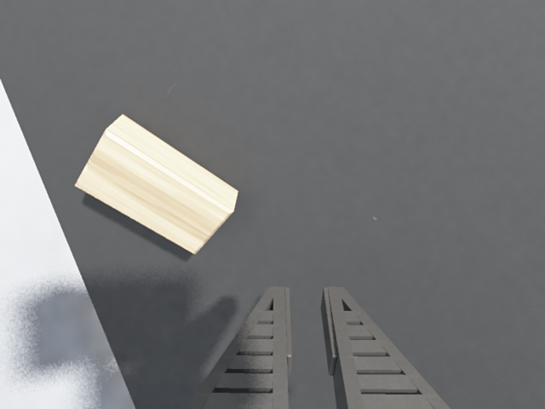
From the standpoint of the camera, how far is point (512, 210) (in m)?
0.14

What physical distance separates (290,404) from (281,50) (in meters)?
0.20

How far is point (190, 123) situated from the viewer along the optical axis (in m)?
0.12

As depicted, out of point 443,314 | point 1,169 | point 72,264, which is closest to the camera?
point 1,169

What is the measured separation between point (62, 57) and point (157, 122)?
0.03 m

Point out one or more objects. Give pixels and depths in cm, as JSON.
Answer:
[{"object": "block", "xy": [157, 185], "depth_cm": 11.9}]

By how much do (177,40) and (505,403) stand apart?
0.25 m

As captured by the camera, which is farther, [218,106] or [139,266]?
[139,266]

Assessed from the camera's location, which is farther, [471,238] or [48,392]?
[48,392]

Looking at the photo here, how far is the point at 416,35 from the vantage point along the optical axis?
0.11m

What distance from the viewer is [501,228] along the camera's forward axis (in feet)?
0.47

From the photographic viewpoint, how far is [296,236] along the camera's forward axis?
5.86 inches

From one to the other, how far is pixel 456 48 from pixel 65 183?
14.3 cm

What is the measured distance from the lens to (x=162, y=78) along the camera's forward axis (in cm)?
11.6

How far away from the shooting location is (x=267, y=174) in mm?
133

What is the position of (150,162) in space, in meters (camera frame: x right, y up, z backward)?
(-0.039, 0.013, -0.115)

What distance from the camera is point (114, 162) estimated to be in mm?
115

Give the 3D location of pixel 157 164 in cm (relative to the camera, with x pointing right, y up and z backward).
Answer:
(-3.7, 1.3, -11.6)
